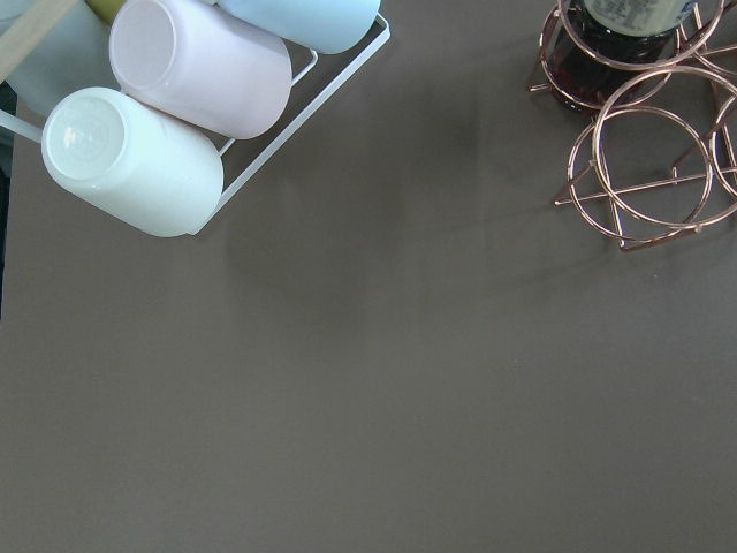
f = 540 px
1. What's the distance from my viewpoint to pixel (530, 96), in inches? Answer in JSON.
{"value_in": 16}
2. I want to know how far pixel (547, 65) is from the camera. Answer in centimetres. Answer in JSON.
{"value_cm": 39}
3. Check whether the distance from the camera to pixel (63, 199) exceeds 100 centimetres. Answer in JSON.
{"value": false}
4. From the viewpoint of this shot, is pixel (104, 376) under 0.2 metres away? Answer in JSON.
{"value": false}
